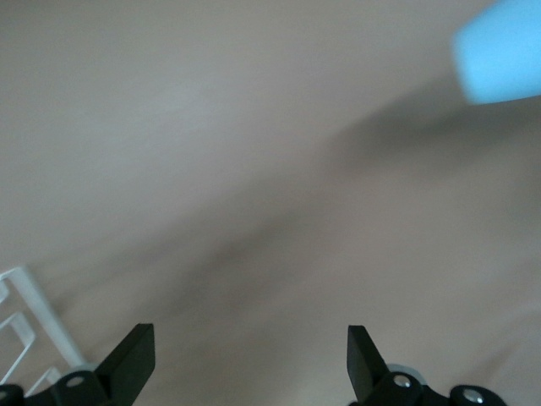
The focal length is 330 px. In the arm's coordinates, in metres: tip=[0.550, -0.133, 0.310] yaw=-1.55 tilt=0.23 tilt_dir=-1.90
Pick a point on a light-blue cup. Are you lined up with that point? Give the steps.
Light-blue cup: pixel (496, 48)
Going straight down, the gripper lands at: (218, 217)
Gap right in the image ≈ 0.201 m
Gap up in the image ≈ 0.161 m
Image right, in the arm's axes = (cos(yaw), sin(yaw)) = (cos(-1.55), sin(-1.55)) = (0.021, -1.000)
Image up, in the arm's axes = (-sin(yaw), cos(yaw)) = (1.000, 0.021)
Move = gap right × image right + gap up × image up = 0.201 × (0.021, -1.000) + 0.161 × (1.000, 0.021) = (0.165, -0.198) m
New position = tip + move = (0.550, -0.133) + (0.165, -0.198) = (0.715, -0.331) m
Length of the move = √(0.165² + (-0.198)²) = 0.258 m
Lined up (within 0.02 m)? 0.258 ≥ 0.02, so no
